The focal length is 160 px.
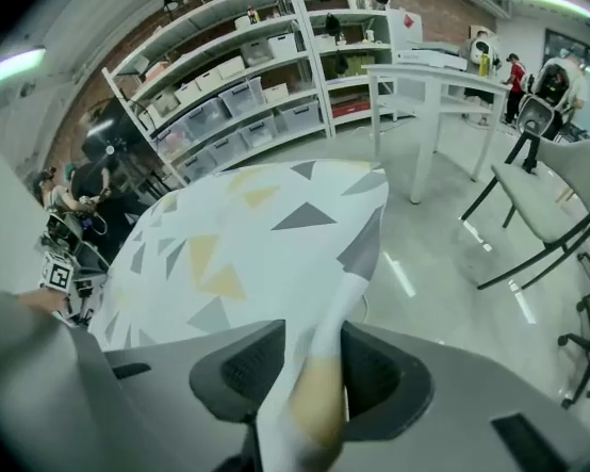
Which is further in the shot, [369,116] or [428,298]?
[369,116]

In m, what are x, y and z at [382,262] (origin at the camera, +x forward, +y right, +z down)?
(0.762, 0.458, 0.138)

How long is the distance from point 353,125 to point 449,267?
2.157m

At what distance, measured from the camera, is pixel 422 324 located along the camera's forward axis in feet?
1.735

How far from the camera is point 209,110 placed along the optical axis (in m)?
1.345

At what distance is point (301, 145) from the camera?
1910mm

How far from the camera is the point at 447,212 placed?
0.776 metres

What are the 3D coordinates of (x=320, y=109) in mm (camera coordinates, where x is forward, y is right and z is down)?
(1607, 263, -1488)

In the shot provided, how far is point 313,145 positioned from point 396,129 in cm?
108.1

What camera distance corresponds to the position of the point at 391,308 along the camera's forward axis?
62.0cm

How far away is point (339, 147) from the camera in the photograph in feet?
5.341

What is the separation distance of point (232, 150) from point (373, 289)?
2021mm

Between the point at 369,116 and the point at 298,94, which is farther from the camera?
the point at 369,116

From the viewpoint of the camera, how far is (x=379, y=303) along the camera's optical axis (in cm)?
65.4

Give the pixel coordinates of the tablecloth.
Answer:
(236,248)

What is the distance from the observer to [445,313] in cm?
50.7

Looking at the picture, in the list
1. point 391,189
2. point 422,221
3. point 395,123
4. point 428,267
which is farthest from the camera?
point 395,123

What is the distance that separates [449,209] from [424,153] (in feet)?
1.460
